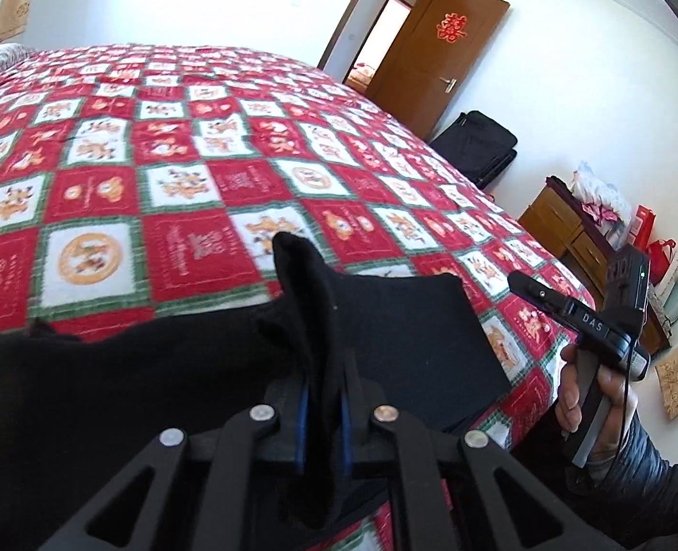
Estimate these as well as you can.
* **the spot at (x=440, y=402) camera distance:** 195 millimeters
* **wooden dresser in view:** yes
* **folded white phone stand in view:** no
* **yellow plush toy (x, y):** not in view
* **black suitcase (x, y):** (x=477, y=146)
* **open brown door position in the image:** (x=434, y=65)
* **the spot at (x=340, y=42) or the spot at (x=226, y=274) in front:** the spot at (x=226, y=274)
